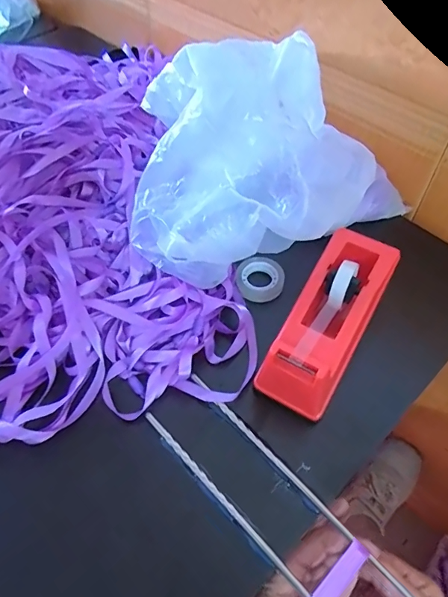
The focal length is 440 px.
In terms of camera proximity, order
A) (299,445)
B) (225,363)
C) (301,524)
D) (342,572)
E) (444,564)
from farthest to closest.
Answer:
(444,564), (225,363), (299,445), (301,524), (342,572)

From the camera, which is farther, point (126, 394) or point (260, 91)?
point (126, 394)

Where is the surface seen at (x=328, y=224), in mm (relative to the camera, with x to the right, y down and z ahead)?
(90, -65, 381)

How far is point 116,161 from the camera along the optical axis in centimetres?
42.5

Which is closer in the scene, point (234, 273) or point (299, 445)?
point (299, 445)

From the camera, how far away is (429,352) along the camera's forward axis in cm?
44.3

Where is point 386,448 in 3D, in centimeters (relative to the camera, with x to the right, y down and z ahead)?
(30.4, 28.1, 81.9)

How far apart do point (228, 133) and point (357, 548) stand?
30.5cm

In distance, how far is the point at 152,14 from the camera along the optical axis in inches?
25.88

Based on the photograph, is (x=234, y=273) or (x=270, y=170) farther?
(x=234, y=273)

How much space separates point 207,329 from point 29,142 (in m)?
0.257

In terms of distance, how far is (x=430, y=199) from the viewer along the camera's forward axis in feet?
1.564

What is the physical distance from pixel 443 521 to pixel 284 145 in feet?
2.815

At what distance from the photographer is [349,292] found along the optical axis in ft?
1.138

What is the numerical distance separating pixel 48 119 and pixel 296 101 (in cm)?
25.0

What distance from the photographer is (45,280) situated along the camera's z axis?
0.415 m

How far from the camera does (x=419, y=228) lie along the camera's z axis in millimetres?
509

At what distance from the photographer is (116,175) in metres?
0.420

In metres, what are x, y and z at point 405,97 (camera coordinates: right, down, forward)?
(0.177, -0.197, 0.429)

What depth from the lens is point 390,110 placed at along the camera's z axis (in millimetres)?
446

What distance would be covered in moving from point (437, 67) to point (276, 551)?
0.425 meters

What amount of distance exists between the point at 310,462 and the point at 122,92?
0.422m

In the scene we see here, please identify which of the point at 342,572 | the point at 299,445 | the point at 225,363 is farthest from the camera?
the point at 225,363
